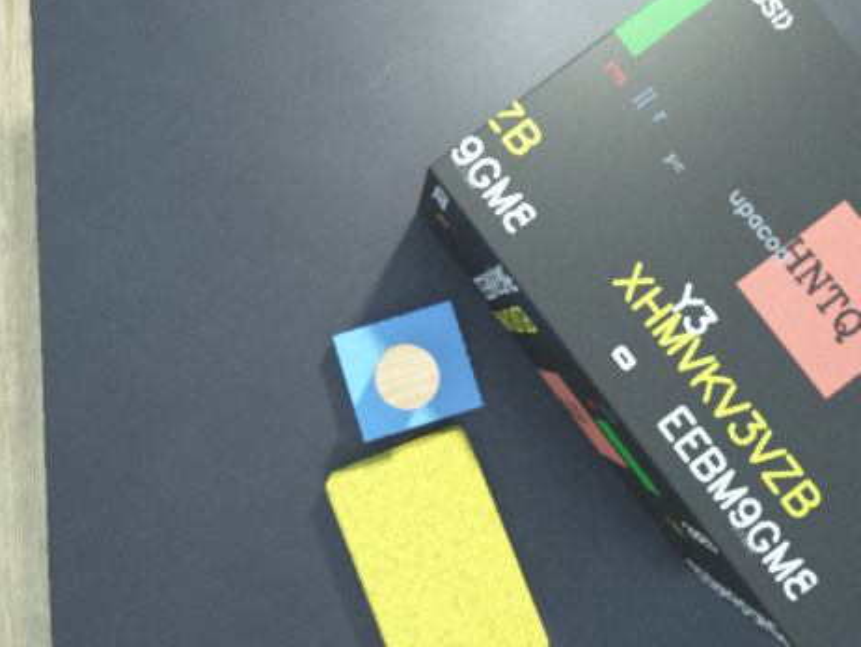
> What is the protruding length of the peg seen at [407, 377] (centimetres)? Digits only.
5.0
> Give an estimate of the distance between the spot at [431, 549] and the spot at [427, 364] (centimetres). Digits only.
10.2
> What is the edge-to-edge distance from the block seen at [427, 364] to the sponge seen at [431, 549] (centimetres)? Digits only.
0.7
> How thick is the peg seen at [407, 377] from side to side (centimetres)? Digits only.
2.8
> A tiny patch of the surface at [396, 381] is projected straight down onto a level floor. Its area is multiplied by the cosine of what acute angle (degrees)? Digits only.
0
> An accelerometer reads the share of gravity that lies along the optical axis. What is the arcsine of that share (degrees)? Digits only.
86
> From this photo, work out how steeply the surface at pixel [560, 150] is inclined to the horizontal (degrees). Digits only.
0
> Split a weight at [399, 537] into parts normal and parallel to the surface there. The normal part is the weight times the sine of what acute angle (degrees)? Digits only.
90
